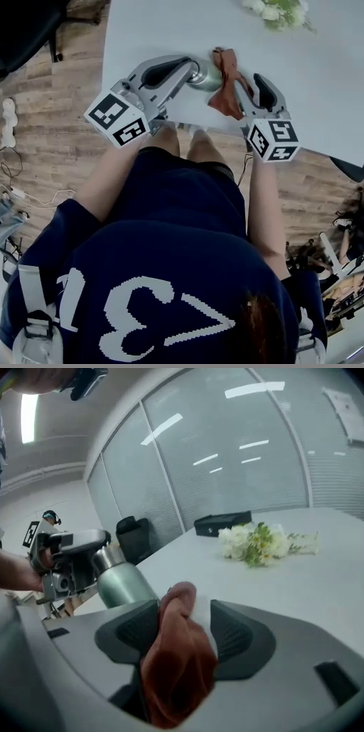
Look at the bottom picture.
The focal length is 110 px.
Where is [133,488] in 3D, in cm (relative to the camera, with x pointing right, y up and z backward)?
(-61.0, 78.2, -118.9)

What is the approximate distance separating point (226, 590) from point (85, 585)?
0.845 feet

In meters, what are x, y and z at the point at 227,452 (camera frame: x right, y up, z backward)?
(0.334, 0.709, -0.582)

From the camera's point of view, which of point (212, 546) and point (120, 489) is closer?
point (212, 546)

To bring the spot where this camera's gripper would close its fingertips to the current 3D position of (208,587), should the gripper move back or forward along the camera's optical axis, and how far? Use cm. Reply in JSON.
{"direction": "forward", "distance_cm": 9.9}

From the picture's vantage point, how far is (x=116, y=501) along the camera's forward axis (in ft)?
4.82

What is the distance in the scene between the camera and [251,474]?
1.906 feet

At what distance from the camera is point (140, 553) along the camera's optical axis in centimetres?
125.1

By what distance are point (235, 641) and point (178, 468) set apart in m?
1.10

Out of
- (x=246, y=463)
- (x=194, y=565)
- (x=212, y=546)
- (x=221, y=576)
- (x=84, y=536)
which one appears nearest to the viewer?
(x=84, y=536)

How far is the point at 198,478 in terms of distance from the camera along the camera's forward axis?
790 millimetres

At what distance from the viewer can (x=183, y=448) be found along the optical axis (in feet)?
2.33

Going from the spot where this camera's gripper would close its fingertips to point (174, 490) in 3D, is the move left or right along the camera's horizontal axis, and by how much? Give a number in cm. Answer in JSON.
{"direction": "left", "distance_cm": 6.4}

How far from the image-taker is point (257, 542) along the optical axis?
0.20m

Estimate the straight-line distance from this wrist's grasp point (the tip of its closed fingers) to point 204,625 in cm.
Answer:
7.7

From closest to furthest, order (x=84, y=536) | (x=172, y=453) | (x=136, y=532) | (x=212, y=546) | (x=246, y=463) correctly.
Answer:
(x=84, y=536) → (x=212, y=546) → (x=246, y=463) → (x=172, y=453) → (x=136, y=532)

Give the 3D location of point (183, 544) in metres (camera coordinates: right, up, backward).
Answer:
(0.008, 0.025, -0.501)

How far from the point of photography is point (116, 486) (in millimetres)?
1324

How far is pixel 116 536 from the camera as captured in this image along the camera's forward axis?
130.8 cm

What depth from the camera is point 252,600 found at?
143 millimetres

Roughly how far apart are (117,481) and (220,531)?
1.74 meters

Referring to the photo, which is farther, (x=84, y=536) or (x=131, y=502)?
(x=131, y=502)

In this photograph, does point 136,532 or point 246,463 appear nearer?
point 246,463

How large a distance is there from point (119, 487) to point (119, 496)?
129 millimetres

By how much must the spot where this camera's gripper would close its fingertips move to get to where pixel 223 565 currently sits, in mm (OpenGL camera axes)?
(111, 13, -149)

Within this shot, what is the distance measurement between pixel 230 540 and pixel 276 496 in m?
0.74

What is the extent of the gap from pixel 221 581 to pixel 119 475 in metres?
1.77
